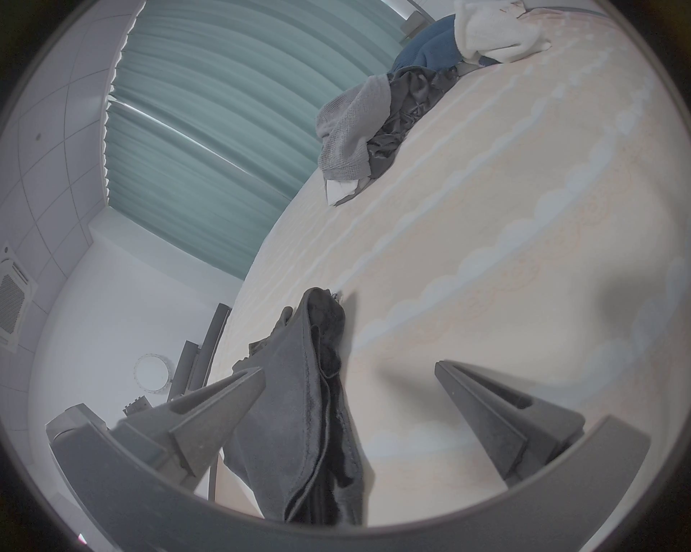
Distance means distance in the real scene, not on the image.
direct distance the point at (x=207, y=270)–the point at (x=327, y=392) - 2.899 m
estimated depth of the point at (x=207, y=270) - 2.274 m
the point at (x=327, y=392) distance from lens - 0.126 m
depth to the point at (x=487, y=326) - 0.076 m
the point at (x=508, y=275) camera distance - 0.077 m
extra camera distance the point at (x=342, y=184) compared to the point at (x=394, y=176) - 0.068 m
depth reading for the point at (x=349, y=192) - 0.285 m
